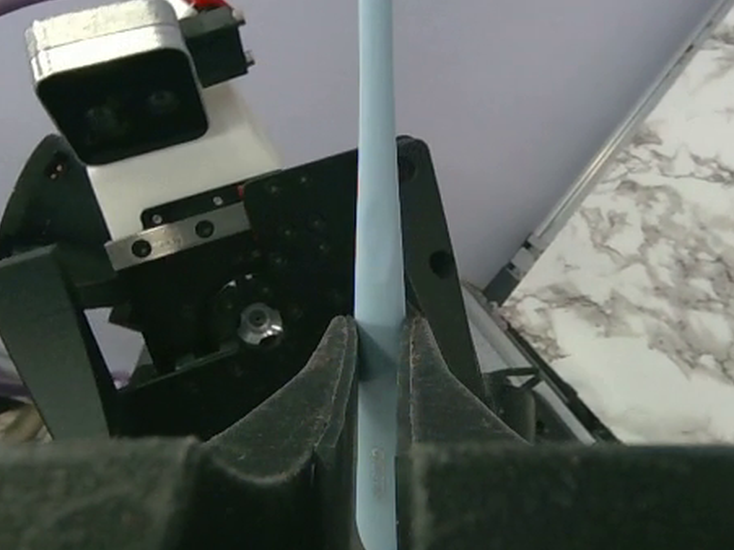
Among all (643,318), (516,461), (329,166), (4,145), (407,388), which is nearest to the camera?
(516,461)

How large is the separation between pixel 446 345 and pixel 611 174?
0.507 metres

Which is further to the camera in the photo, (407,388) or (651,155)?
(651,155)

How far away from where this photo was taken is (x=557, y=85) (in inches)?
25.64

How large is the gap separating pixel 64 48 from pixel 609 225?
528mm

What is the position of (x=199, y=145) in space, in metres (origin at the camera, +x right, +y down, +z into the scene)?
(-0.051, -0.040, 0.198)

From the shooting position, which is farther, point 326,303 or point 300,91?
point 300,91

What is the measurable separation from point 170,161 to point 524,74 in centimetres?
52.3

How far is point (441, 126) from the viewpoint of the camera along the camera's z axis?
2.106ft

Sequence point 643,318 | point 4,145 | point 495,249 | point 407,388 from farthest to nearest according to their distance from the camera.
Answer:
point 495,249 > point 4,145 > point 643,318 > point 407,388

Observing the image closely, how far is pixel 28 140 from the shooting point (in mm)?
556

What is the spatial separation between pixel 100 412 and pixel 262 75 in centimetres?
46.0

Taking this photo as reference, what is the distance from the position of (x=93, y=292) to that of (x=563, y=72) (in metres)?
0.578

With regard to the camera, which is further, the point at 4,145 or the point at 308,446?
the point at 4,145

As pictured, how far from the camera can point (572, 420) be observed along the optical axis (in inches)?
20.74

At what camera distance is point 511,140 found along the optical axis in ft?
2.191

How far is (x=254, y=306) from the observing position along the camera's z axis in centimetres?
20.5

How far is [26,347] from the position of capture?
0.577ft

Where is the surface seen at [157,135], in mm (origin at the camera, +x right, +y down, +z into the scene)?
(-61, -41, 189)

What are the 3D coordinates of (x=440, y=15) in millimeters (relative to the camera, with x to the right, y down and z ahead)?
(70, -246, 591)

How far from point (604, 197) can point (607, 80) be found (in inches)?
5.63

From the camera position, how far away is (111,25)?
0.550ft

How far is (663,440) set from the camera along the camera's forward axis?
45.3cm
